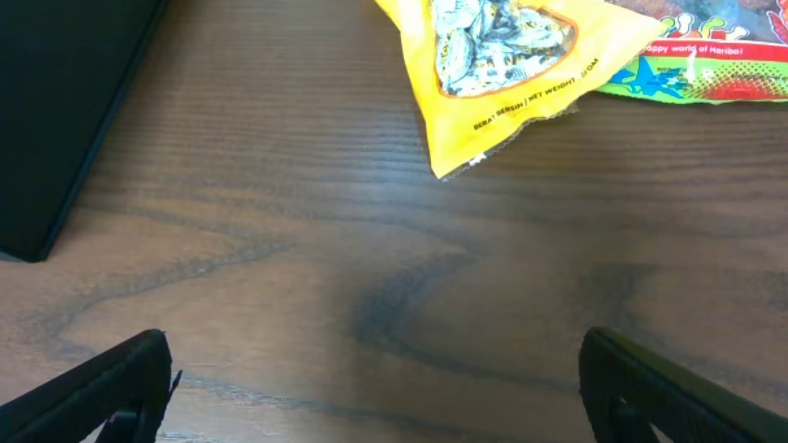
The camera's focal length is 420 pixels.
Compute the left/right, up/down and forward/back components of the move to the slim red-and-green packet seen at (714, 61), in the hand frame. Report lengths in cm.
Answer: 16 centimetres to the right; 5 centimetres up; 14 centimetres forward
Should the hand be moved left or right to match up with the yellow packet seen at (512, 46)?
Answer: right
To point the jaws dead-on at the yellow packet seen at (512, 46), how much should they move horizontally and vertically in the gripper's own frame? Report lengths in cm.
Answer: 6 centimetres to the right; 6 centimetres up
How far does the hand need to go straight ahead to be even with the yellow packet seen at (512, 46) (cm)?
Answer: 13 centimetres
